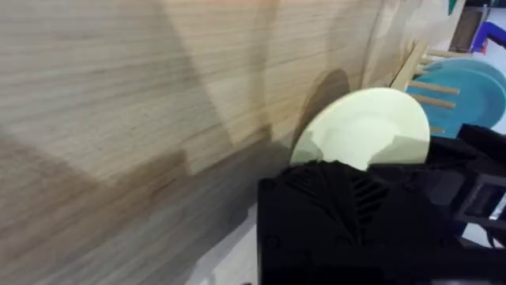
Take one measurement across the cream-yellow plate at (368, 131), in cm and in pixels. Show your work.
Actual span ≈ 8.9 cm
Edge pixels: (299, 137), (427, 121)
Span in pixels = √((427 − 299)² + (137 − 121)²) = 129 px
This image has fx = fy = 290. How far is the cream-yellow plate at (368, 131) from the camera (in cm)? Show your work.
Distance = focal length × actual span / span in pixels = 290 × 8.9 / 129 = 20.0 cm
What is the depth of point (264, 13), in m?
0.126
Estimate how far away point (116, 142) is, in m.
0.090
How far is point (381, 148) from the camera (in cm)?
20.1
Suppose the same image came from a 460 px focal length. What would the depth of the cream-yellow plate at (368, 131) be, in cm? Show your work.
Distance = focal length × actual span / span in pixels = 460 × 8.9 / 129 = 31.7 cm
